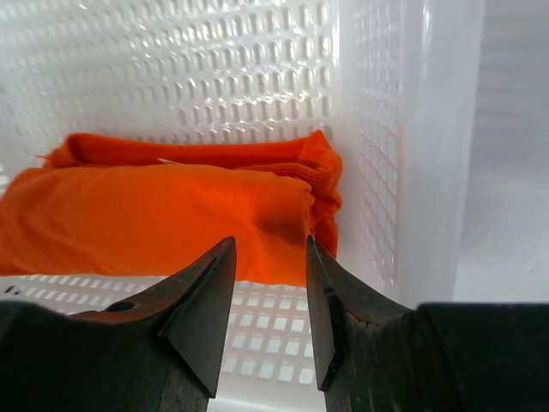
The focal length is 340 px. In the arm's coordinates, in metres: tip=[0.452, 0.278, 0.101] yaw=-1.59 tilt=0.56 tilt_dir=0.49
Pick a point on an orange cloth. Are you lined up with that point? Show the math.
Orange cloth: pixel (104, 209)
Going straight down, the gripper lands at: (279, 231)
Error right in the picture: about -0.110 m
Error up in the picture: about -0.005 m (as if seen from straight overhead; perspective puts the point's pixel above the landing spot)
Picture right, in the arm's axes = (cos(yaw), sin(yaw)) = (cos(-1.59), sin(-1.59)) = (-0.019, -1.000)
Picture up, in the arm's axes = (-sin(yaw), cos(yaw)) = (1.000, -0.019)
Move = error right * picture right + error up * picture up = -0.110 * (-0.019, -1.000) + (-0.005) * (1.000, -0.019) = (-0.003, 0.110) m
New position = tip + move = (0.452, 0.278) + (-0.003, 0.110) = (0.449, 0.388) m
Length of the move = sqrt((-0.003)^2 + 0.110^2) = 0.110 m
Lined up (within 0.02 m)? 0.110 >= 0.02, so no
